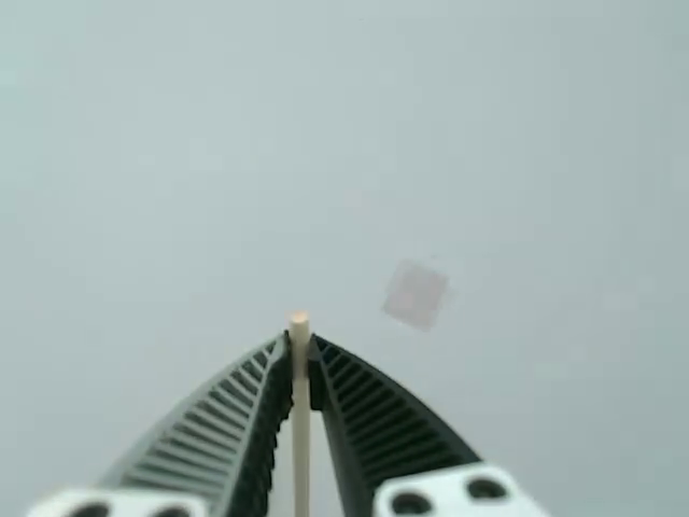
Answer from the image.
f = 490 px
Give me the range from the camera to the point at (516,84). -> 38.9 centimetres
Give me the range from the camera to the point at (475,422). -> 44.0 centimetres
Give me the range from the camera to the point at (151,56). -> 33.6 centimetres
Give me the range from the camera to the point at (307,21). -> 34.3 centimetres
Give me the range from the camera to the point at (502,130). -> 39.4 centimetres
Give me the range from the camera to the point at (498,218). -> 41.0 centimetres
